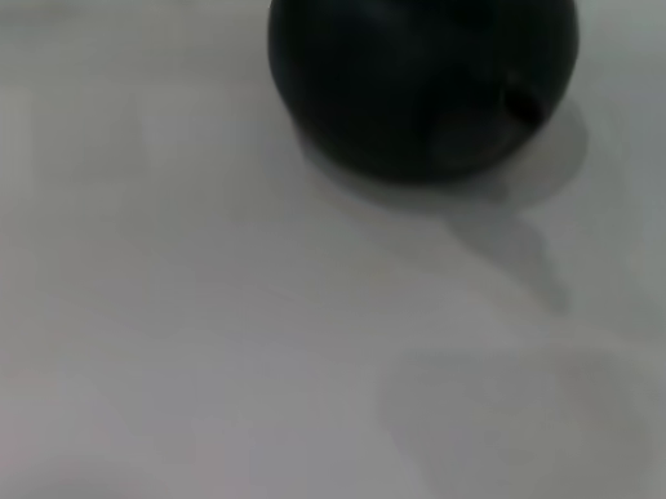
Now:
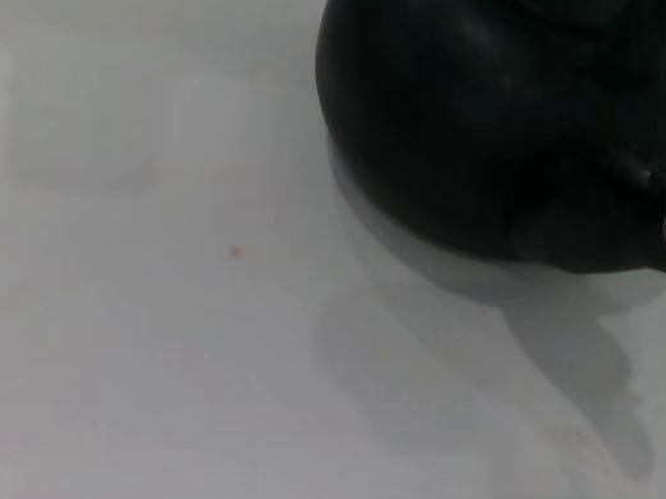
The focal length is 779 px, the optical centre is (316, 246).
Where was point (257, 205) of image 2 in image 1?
[246, 175]
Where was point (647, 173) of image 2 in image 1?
[497, 76]
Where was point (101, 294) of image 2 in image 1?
[141, 251]
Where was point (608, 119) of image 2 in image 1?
[474, 50]
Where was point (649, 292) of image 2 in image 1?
[558, 187]
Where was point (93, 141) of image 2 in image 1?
[116, 150]
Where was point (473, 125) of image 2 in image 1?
[383, 74]
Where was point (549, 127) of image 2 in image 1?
[434, 63]
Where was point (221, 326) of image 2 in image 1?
[232, 260]
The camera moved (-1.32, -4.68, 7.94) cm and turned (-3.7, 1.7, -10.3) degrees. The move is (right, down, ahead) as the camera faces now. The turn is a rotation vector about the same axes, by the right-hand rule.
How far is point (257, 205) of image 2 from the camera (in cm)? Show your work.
Same point in image 1: (246, 175)
Lens distortion: small
Corrected for the turn = (246, 175) rotated by (3.7, -1.7, 10.3) degrees = (241, 110)
Parallax in y = 110 - 205 = -95 px
Pixels from centre = 110 - 246 = -136 px
Depth = (focal length × move down - pixels from centre × move ahead) / parallax = (779 × (-4.68) - (-136) × 7.94) / (-95) = (-3645.72 - (-1079.84)) / (-95) = -2565.88 / (-95) = 27.0 cm
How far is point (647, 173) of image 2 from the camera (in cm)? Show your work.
Same point in image 1: (497, 76)
Lens distortion: small
Corrected for the turn = (497, 76) rotated by (3.7, -1.7, 10.3) degrees = (508, 58)
Parallax in x = 508 - 647 = -139 px
Pixels from centre = 508 - 316 = 192 px
Depth = (focal length × move right - pixels from centre × move ahead) / parallax = (779 × (-1.32) - 192 × 7.94) / (-139) = (-1028.28 - 1524.48) / (-139) = -2552.76 / (-139) = 18.4 cm
